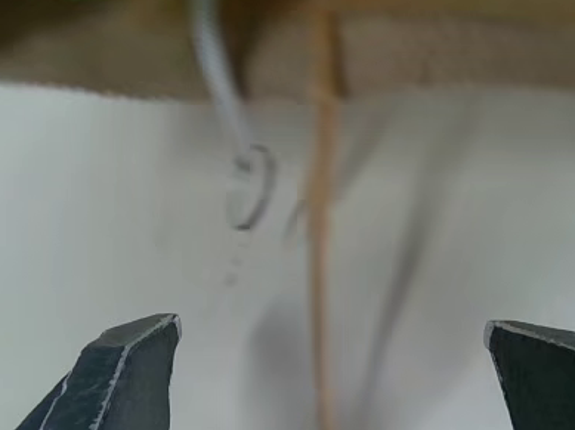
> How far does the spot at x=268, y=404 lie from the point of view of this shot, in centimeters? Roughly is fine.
About 12 centimeters.
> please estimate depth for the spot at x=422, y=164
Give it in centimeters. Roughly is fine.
Estimated at 13 centimeters.
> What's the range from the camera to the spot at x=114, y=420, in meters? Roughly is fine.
Roughly 0.07 meters.
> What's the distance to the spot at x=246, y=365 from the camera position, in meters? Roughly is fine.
The spot at x=246, y=365 sits about 0.12 meters away.
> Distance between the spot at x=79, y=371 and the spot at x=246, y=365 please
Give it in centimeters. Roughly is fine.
6 centimeters
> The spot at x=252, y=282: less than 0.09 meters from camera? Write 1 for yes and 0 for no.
0
